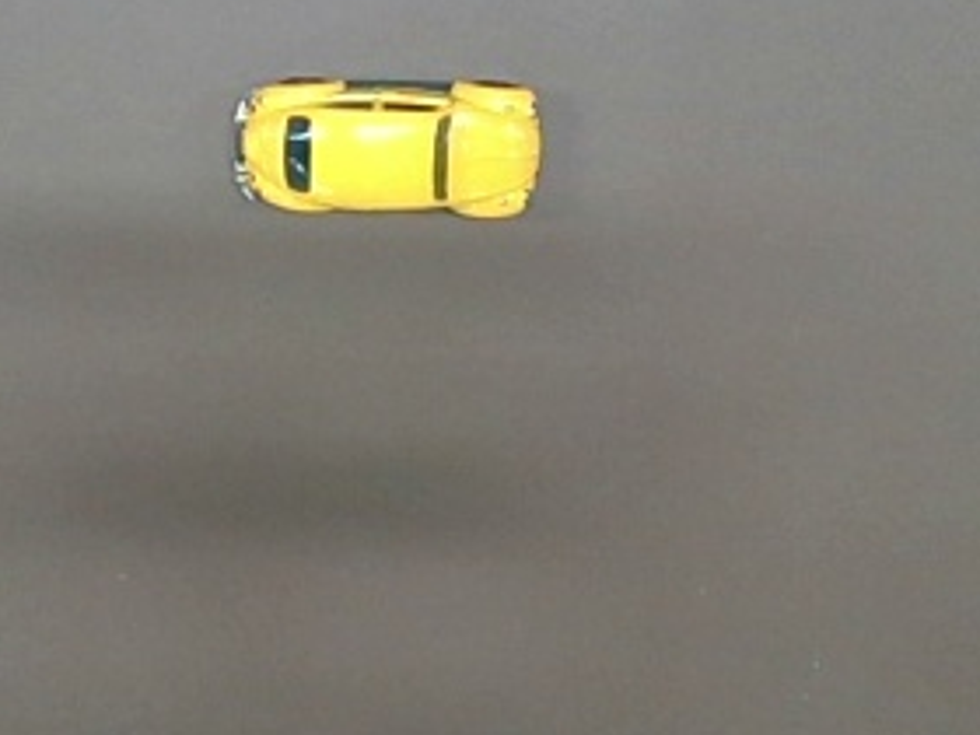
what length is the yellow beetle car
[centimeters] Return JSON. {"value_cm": 10.7}
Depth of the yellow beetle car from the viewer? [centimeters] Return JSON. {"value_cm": 46.7}
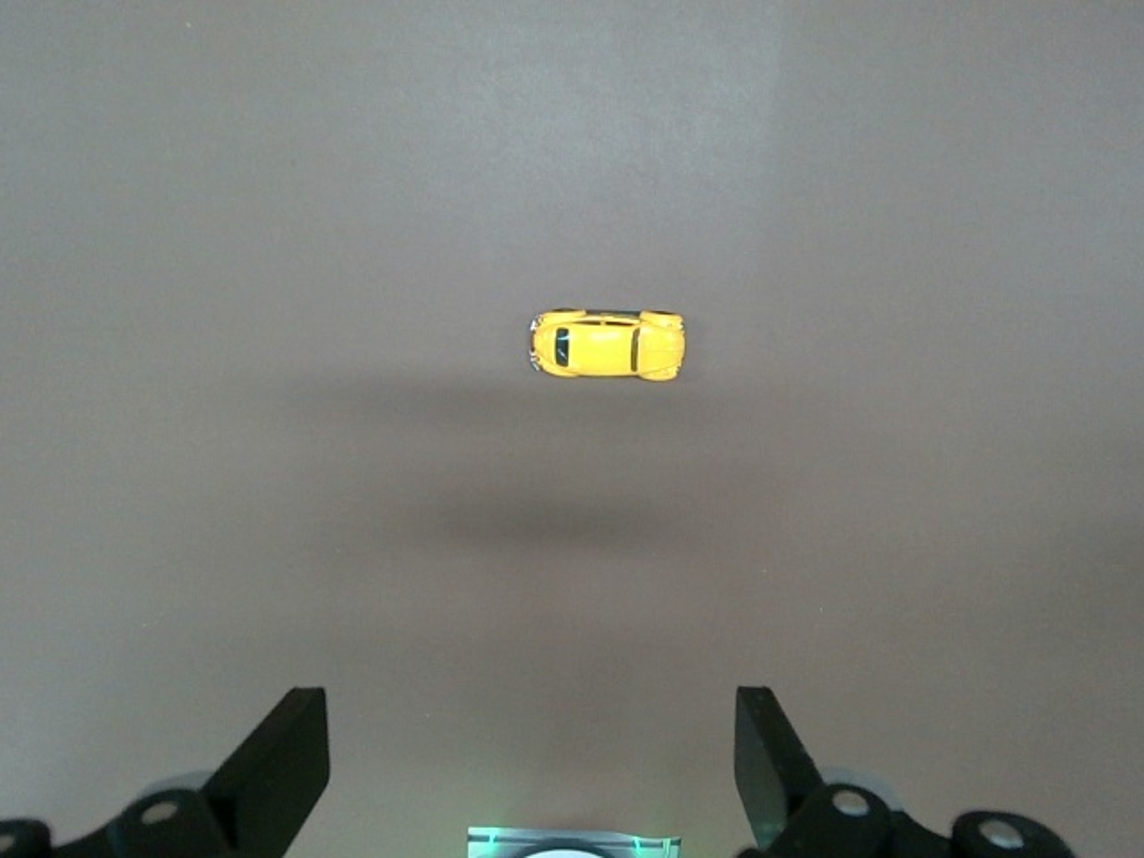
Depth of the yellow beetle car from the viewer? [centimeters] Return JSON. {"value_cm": 47.0}
